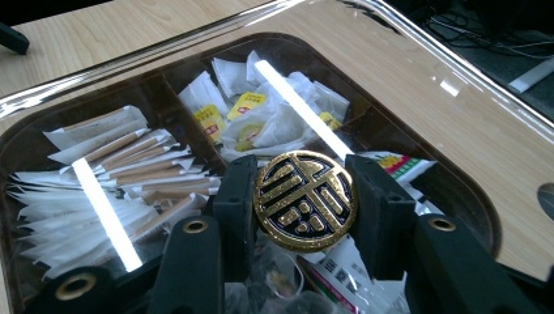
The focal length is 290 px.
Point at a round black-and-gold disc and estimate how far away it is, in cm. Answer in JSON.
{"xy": [305, 198], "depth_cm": 9.1}
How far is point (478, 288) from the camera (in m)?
0.049
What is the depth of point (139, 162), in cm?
21.0
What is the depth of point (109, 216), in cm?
17.0
